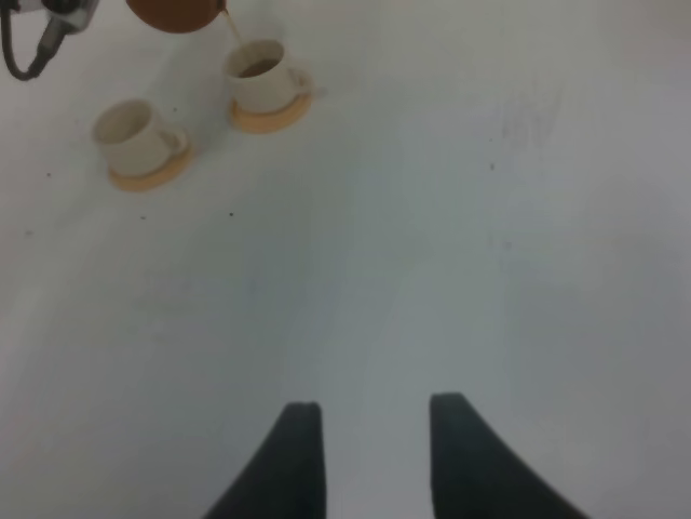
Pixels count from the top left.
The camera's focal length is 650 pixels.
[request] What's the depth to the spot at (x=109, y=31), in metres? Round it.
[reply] 0.71 metres
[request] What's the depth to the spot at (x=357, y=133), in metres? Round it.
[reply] 0.53 metres
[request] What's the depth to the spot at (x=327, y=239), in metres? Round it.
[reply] 0.47 metres
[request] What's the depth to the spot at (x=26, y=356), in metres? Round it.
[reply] 0.46 metres
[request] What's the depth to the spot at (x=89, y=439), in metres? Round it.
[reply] 0.41 metres
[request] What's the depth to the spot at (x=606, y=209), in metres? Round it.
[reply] 0.43 metres
